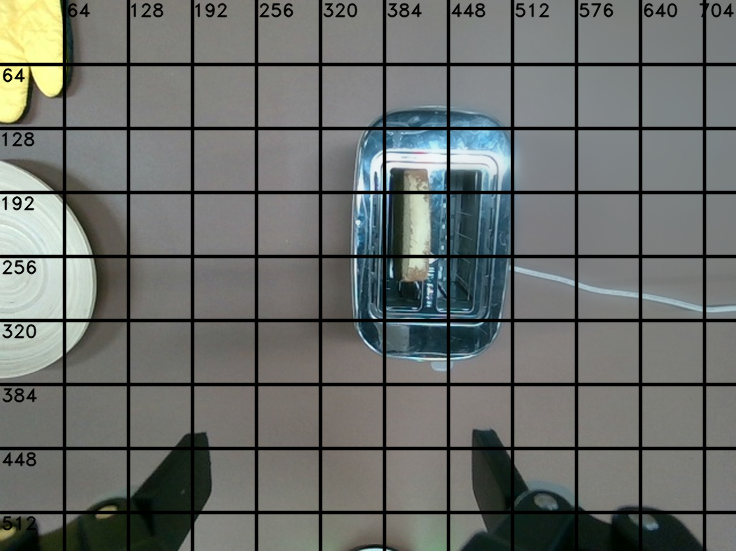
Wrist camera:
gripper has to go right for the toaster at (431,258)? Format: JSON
{"estimate": true}

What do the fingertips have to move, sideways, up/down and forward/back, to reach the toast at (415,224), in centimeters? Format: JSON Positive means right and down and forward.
{"right_cm": 5.3, "down_cm": -7.9, "forward_cm": 24.5}

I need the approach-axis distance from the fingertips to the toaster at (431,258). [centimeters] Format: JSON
{"estimate_cm": 28.1}

